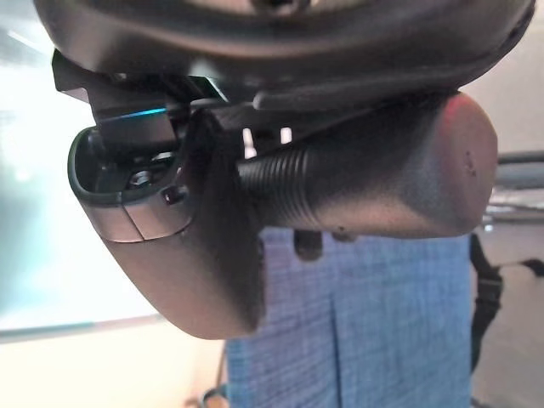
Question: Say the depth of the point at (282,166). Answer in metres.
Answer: Around 0.077 metres.

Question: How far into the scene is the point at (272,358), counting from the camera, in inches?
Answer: Maybe 7.5 inches.

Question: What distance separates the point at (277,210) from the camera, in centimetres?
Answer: Roughly 7.9 centimetres.

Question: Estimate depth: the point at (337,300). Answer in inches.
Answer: It's about 9.3 inches away.

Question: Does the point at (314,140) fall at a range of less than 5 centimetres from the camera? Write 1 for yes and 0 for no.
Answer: 0

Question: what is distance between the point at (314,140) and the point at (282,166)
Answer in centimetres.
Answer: Around 1.2 centimetres.

